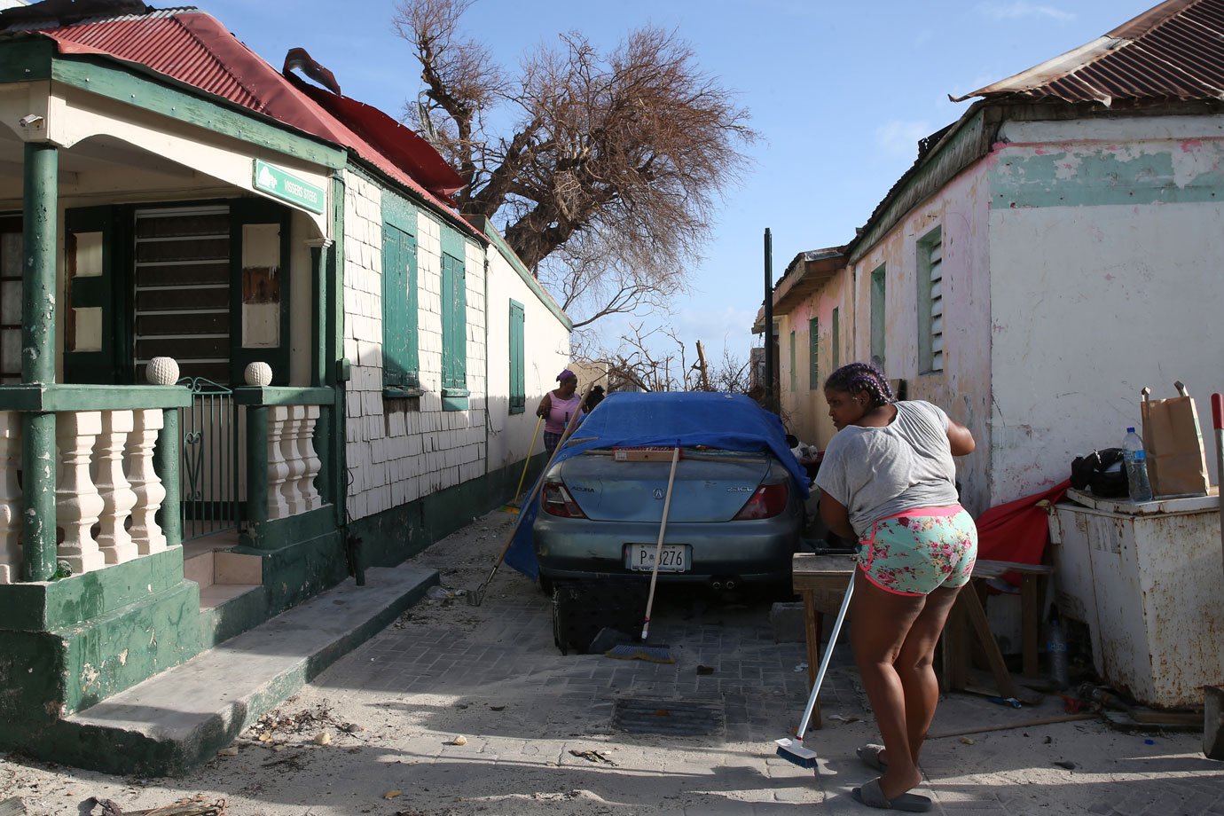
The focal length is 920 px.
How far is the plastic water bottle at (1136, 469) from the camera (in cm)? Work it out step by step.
Opposite edges: (1129, 426), (1141, 501)
Real size ≈ 37.5 cm
Size in the image = √((1141 − 1129)² + (501 − 426)²) = 76 px
Distance from the camera = focal length × real size ÷ size in the image = 920 × 37.5 ÷ 76 = 453.9 cm
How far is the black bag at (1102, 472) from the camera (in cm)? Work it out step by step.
Opposite edges: (1069, 478), (1127, 478)
Real size ≈ 30.8 cm
Size in the image = 1127 − 1069 = 58 px
Distance from the camera = focal length × real size ÷ size in the image = 920 × 30.8 ÷ 58 = 488.6 cm
